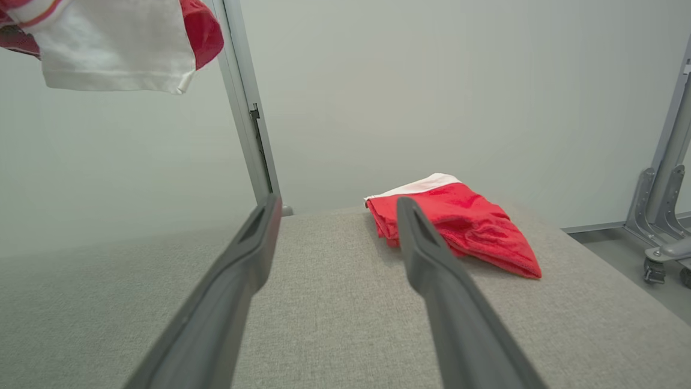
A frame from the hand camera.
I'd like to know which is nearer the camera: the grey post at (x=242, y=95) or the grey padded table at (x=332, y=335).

grey padded table

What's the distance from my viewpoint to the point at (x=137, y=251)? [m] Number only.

0.399

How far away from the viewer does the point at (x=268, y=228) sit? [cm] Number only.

8.8

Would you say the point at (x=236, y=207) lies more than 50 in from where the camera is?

no

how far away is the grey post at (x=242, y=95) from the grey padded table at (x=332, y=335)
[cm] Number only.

54.2

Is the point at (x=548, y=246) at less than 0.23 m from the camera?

no

